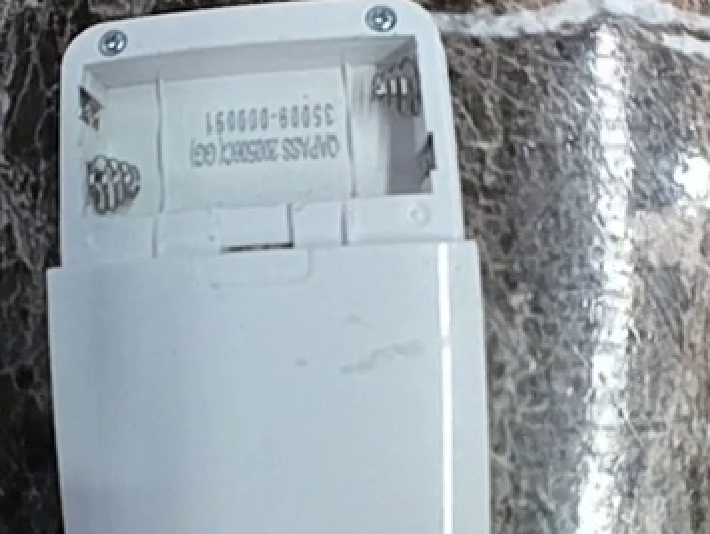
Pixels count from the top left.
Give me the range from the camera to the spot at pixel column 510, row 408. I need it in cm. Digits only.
9.8
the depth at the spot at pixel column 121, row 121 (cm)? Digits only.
9.4
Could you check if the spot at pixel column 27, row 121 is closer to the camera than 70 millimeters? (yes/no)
No
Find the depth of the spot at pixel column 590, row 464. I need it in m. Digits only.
0.097
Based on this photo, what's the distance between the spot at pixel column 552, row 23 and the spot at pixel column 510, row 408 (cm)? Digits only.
6.1
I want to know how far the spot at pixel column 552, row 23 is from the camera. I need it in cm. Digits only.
10.4
